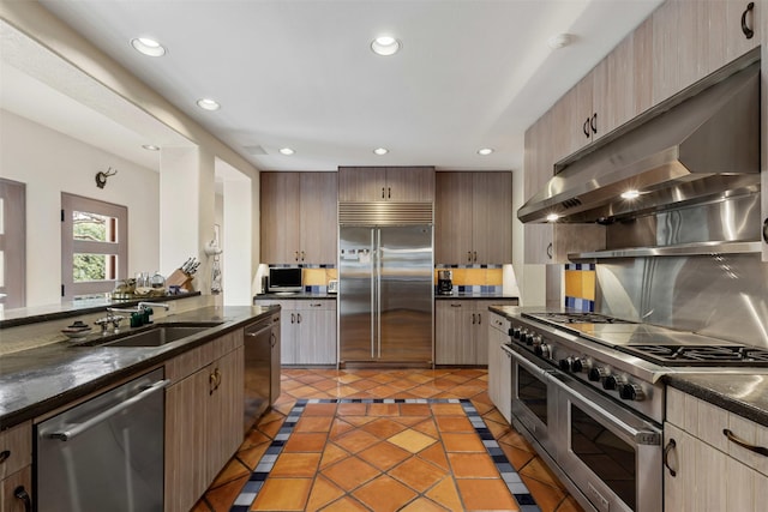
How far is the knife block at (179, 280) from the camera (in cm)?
289.6
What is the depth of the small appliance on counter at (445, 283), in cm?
463.3
